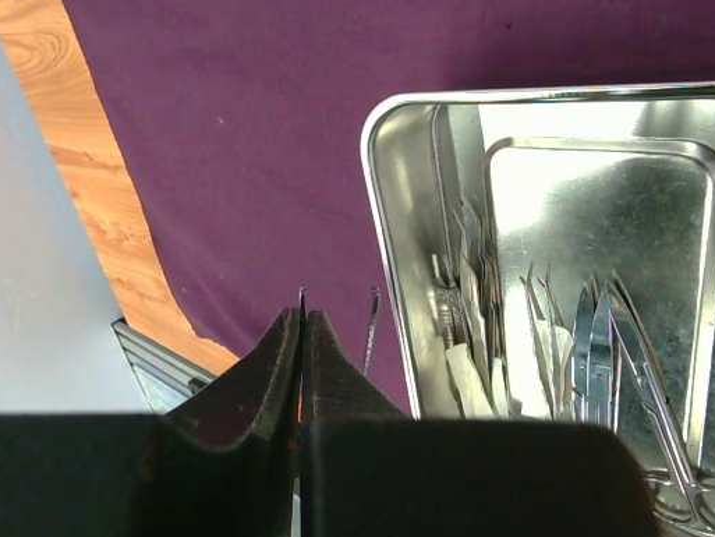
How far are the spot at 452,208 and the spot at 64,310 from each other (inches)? 25.7in
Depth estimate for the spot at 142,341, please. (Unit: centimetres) 74.3cm
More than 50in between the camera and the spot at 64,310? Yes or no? No
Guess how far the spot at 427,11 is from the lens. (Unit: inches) 9.1in
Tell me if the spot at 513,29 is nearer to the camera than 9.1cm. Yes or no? No
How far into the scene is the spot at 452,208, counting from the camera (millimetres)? 274mm
